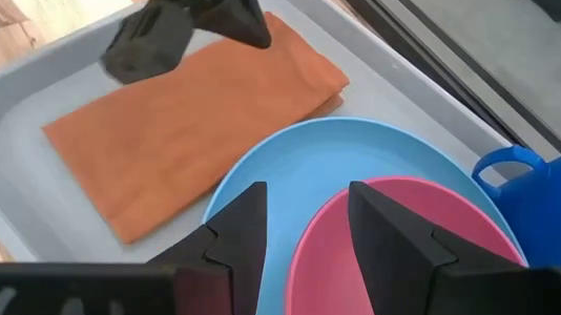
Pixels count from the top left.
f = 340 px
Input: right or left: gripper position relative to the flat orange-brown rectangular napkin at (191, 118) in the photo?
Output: Right.
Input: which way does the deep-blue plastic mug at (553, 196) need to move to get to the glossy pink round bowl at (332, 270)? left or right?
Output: Left.
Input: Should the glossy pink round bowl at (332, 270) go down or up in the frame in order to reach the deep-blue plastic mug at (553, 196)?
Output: Up.
